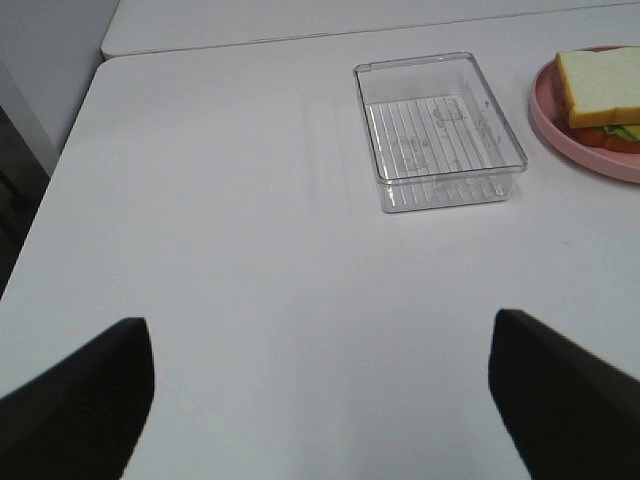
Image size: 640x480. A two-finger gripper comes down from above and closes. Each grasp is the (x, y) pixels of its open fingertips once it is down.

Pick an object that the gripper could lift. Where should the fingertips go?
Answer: [[468, 140], [529, 150]]

